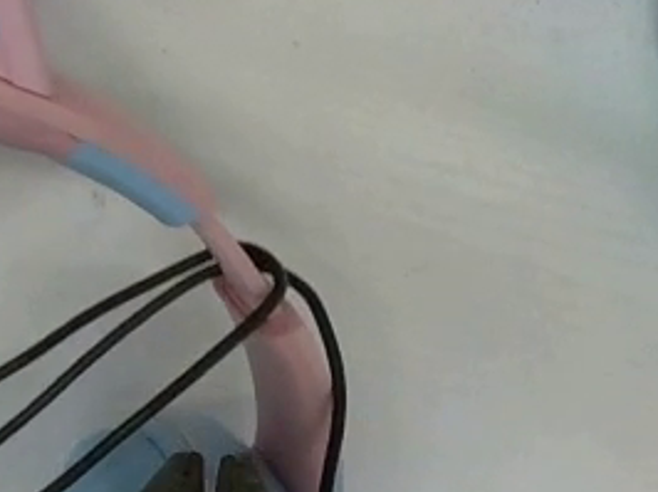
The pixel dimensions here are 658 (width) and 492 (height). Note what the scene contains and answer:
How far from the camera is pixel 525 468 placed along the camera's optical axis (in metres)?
0.284

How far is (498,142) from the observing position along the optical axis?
0.263 metres

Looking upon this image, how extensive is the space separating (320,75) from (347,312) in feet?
0.198

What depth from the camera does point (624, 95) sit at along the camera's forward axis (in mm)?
275

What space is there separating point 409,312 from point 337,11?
79 millimetres

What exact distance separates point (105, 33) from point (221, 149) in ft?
0.124

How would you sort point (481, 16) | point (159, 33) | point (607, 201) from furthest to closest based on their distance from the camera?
point (607, 201) → point (481, 16) → point (159, 33)

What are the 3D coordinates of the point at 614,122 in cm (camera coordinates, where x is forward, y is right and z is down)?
(27.5, 7.7, -3.3)

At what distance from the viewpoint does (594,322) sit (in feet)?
0.931

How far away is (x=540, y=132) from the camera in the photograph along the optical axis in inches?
10.52

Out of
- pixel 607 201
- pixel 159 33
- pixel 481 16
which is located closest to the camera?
pixel 159 33

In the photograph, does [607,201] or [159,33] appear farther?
[607,201]

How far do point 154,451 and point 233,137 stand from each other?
3.17 inches

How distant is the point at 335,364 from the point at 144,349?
50mm

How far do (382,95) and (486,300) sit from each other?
63 millimetres

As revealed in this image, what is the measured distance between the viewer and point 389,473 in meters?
0.267

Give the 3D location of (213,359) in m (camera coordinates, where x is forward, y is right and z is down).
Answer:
(0.236, -0.029, 0.028)

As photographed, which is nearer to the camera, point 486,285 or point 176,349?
point 176,349

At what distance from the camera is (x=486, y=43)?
25.7 centimetres

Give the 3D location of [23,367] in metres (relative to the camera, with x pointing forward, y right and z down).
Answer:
(0.225, -0.073, 0.029)

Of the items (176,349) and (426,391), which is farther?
(426,391)

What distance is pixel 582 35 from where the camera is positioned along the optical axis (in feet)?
0.877

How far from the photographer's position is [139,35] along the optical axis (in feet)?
0.736
